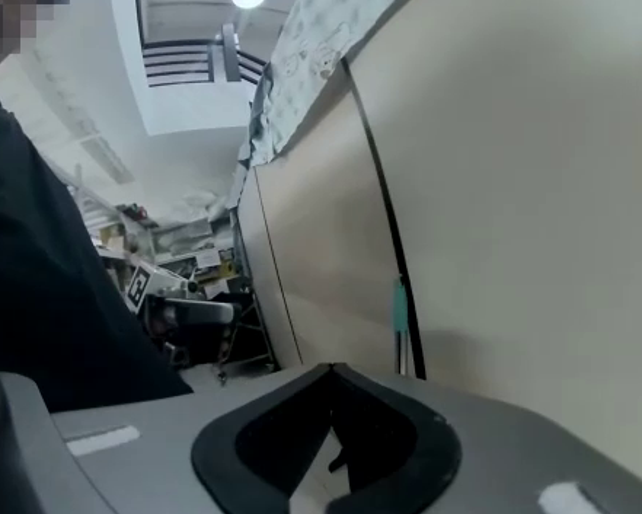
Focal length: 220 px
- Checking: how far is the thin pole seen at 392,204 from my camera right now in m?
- 0.337 m
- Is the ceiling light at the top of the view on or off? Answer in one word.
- On
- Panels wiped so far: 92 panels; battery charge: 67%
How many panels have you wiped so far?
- 92 panels
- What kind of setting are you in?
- You are indoors in a cluttered room that looks like a workshop or lab.
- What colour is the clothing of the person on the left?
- Black or very dark
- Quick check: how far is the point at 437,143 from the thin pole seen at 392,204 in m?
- 0.119 m
